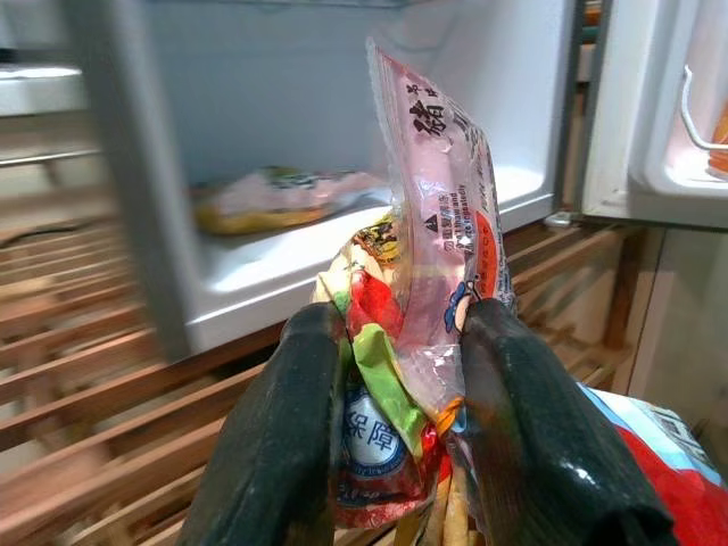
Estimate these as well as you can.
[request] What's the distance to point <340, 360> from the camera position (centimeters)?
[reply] 7.9 centimeters
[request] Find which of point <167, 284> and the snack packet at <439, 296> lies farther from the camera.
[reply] Point <167, 284>
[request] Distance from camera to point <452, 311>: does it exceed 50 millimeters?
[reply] Yes
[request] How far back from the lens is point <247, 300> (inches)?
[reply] 12.9 inches
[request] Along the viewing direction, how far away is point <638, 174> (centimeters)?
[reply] 40.5 centimeters
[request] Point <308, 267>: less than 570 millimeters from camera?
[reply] Yes
